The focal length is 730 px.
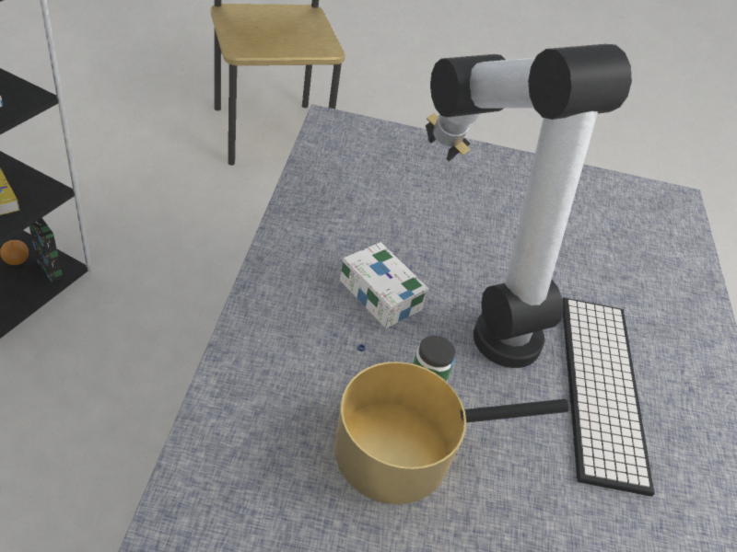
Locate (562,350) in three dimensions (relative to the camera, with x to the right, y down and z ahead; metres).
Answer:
(0.385, 0.147, 1.450)

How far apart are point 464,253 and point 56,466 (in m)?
1.172

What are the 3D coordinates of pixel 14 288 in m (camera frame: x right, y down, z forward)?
(-1.084, 0.038, 2.235)

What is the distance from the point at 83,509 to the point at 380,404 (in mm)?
952

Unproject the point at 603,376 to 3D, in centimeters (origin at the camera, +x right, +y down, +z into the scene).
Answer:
(45.0, 19.3, 139.8)

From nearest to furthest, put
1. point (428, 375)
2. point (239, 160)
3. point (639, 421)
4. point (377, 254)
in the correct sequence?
point (428, 375) < point (639, 421) < point (377, 254) < point (239, 160)

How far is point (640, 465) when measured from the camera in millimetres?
1263

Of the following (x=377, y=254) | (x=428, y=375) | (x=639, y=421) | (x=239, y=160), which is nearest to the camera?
(x=428, y=375)

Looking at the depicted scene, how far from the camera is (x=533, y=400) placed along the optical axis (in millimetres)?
1350

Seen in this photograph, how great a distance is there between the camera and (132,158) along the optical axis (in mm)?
2784

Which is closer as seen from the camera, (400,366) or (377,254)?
(400,366)

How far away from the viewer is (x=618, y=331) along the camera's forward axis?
1.485 metres

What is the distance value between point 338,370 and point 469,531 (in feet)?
1.194

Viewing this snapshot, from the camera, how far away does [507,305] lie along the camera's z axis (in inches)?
51.66

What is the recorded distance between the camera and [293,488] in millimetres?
1156

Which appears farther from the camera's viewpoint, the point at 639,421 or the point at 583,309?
the point at 583,309

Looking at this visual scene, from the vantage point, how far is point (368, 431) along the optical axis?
1245 mm

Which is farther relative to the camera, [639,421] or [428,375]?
[639,421]

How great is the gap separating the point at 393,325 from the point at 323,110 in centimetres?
75.1

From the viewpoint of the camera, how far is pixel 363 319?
56.28 inches

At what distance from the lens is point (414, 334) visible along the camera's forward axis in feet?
4.664

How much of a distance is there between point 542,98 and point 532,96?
23 millimetres

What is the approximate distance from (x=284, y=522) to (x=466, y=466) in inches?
12.60
